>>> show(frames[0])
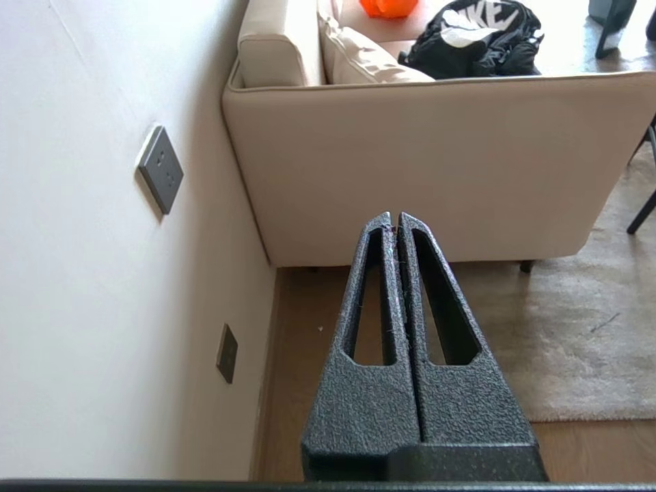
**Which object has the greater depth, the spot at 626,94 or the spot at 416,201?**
spot at 416,201

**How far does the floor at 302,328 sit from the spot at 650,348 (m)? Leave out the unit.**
0.943

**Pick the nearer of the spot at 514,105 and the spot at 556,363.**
spot at 514,105

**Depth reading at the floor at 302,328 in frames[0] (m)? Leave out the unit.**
1.273

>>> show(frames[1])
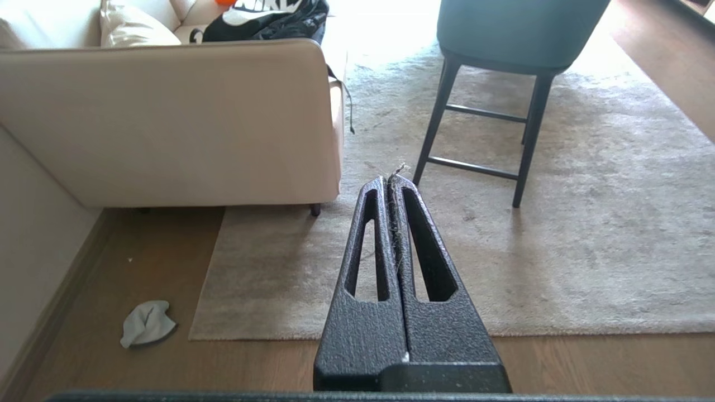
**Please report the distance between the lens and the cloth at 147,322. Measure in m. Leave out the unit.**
1.031

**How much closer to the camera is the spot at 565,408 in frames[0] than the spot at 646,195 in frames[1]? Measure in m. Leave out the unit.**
0.271

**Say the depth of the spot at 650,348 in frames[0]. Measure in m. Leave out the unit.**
1.123

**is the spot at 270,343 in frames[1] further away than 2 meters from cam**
no

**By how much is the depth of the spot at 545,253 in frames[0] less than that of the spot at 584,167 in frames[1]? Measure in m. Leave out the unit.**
0.259

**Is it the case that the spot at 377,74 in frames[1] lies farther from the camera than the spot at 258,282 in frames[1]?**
yes

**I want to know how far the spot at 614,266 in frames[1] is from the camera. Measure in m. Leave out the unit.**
1.142

